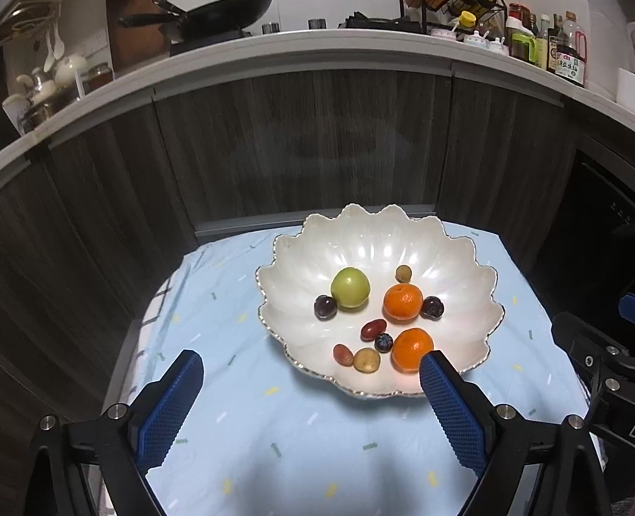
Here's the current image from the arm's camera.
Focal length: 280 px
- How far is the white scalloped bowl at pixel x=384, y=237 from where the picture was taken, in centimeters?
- Approx. 41.0 cm
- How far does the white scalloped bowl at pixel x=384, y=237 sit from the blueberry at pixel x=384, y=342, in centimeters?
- Approx. 16.8 cm
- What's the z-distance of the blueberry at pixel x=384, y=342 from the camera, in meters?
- Approx. 0.298 m
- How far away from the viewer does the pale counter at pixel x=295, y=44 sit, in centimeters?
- Approx. 38.3 cm
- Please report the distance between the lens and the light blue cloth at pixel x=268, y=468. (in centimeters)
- Approx. 21.1 cm
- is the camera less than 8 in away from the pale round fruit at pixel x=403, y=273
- No
